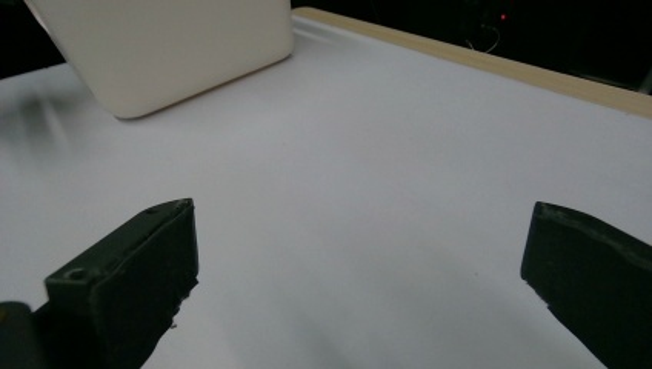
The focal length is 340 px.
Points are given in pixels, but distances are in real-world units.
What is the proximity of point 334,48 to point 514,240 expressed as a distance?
14.02 inches

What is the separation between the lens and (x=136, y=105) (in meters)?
0.341

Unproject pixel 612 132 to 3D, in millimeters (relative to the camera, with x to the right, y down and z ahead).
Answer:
(241, -43, 278)

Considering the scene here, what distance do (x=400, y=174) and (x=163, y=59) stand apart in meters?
0.262

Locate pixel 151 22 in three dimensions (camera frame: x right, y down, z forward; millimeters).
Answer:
(-163, -152, 311)

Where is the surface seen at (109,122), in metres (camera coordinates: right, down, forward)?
(-0.232, -0.067, 0.357)

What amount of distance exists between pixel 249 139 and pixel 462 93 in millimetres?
222

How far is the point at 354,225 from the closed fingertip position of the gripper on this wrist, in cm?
11.7

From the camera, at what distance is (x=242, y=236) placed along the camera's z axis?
0.744 ft

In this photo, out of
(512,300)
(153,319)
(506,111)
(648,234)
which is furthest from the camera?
(506,111)

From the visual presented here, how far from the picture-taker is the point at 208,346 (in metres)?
0.174

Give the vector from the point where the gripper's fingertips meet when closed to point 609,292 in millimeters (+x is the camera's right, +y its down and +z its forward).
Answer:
(42, 13, -53)

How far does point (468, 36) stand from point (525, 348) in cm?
163.3

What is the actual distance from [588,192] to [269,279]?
224 millimetres

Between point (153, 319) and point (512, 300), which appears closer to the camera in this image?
point (153, 319)

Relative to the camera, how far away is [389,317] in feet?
0.583

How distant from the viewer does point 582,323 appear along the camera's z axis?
6.6 cm

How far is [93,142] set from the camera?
330mm

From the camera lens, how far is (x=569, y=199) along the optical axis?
228 mm

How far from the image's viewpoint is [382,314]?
0.589ft

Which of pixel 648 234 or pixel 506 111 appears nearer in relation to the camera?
pixel 648 234

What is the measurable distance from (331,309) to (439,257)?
7.3cm

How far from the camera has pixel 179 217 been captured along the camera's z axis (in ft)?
0.258

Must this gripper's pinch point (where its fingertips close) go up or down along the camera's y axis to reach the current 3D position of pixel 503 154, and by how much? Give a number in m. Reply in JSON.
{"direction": "up", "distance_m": 0.031}

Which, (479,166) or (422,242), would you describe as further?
(479,166)

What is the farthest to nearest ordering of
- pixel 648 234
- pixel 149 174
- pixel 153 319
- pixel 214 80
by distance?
pixel 214 80, pixel 149 174, pixel 648 234, pixel 153 319

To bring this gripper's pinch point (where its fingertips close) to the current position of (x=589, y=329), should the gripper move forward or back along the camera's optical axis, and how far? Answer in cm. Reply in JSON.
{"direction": "back", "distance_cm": 4.8}
